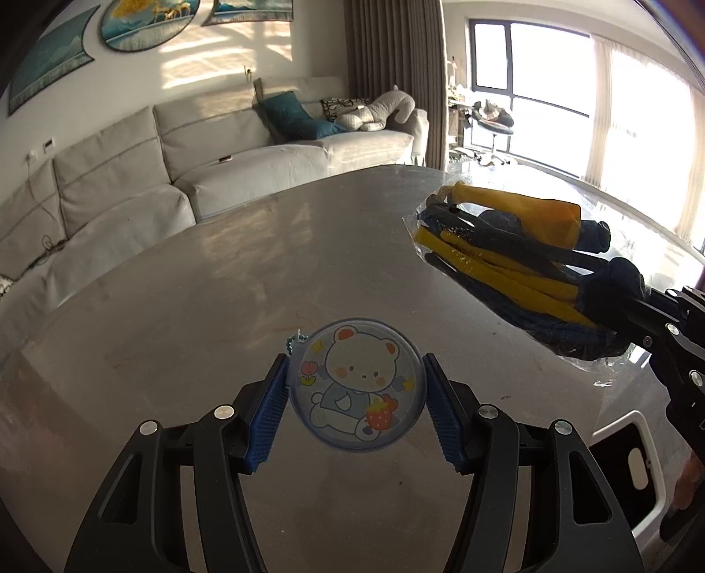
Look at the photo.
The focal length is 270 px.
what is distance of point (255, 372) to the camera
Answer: I'd say 8.6 in.
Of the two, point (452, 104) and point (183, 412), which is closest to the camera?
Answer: Point (183, 412) is in front.
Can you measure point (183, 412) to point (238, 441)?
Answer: I get 6.8 in.
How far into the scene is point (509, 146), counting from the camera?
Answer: 112.9 in, roughly.
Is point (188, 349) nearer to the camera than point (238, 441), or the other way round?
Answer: Point (238, 441) is the nearer one.
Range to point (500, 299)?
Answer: About 4.5 in from the camera.
